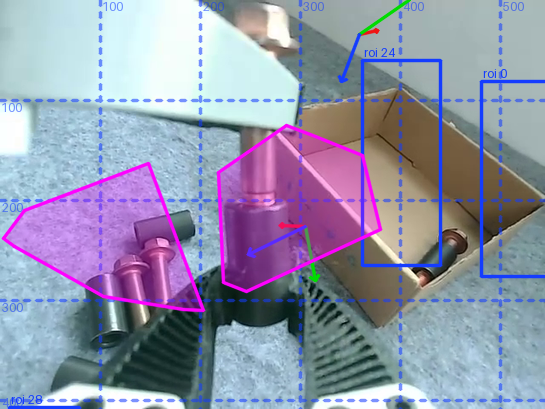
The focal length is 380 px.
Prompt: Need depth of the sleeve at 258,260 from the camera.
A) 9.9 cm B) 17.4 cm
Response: A)

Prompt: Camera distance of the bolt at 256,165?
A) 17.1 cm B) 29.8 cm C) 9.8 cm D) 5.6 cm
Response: C)

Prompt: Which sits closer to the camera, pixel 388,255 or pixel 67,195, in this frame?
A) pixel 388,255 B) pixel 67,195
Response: A)

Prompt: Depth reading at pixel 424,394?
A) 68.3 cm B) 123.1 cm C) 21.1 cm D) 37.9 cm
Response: C)

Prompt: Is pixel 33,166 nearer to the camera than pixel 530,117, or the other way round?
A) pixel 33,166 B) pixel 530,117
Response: A)

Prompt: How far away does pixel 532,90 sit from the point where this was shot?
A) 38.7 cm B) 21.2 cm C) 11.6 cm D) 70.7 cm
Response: A)

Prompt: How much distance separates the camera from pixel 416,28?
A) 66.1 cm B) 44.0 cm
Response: B)

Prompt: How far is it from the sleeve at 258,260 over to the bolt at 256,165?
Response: 2.4 cm

